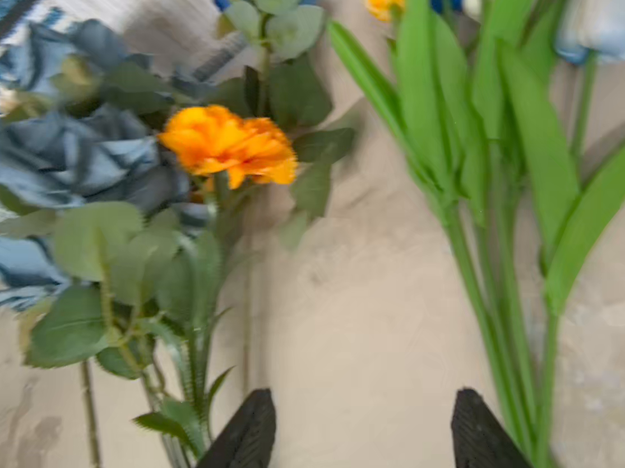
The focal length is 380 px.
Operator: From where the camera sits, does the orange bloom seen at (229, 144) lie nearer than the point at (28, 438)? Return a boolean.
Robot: true
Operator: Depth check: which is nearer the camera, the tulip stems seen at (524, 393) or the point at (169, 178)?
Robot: the tulip stems seen at (524, 393)
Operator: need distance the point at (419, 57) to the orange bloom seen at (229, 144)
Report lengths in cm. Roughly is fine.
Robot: 11 centimetres
